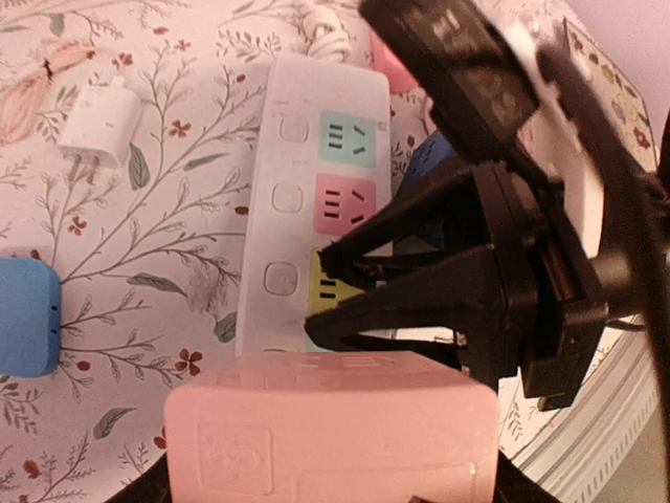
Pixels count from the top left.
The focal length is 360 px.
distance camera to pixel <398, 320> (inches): 4.4
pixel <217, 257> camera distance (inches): 7.5
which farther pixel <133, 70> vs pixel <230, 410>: pixel <133, 70>
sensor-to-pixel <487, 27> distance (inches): 2.5
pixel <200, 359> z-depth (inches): 6.9
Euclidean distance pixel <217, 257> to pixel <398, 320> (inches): 4.7
